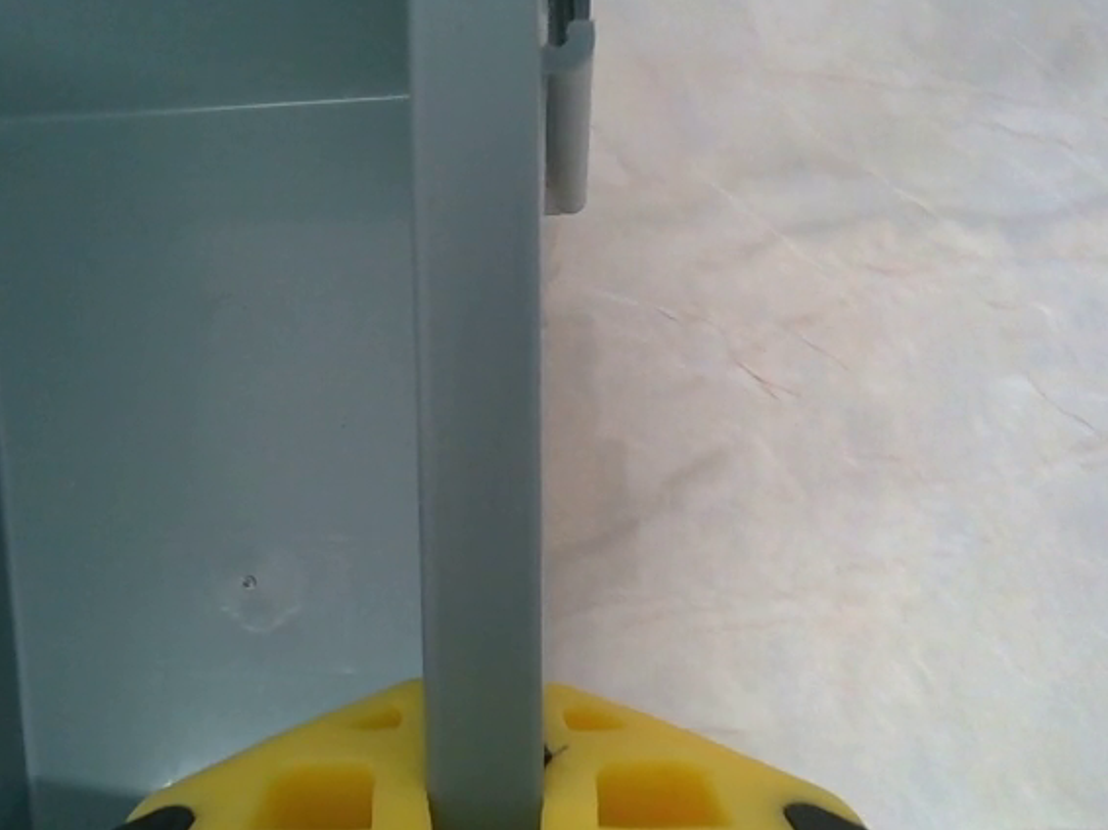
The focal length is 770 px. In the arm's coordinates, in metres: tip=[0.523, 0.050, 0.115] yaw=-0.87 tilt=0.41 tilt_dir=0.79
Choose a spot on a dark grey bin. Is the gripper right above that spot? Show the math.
Dark grey bin: pixel (188, 412)
Going straight down, the gripper lands at: (484, 723)
Error right in the picture ~ -0.075 m
Error up in the picture ~ 0.036 m
Picture right, in the arm's axes = (cos(yaw), sin(yaw)) = (cos(-0.87), sin(-0.87)) = (0.645, -0.764)
Picture up, in the arm's axes = (-sin(yaw), cos(yaw)) = (0.764, 0.645)
Move = error right * picture right + error up * picture up = -0.075 * (0.645, -0.764) + 0.036 * (0.764, 0.645) = (-0.021, 0.081) m
Target = tip + move = (0.523, 0.050) + (-0.021, 0.081) = (0.502, 0.131) m
Length of the move = sqrt((-0.021)**2 + 0.081**2) = 0.084 m
Lined up (within 0.02 m)? 0.084 >= 0.02, so no
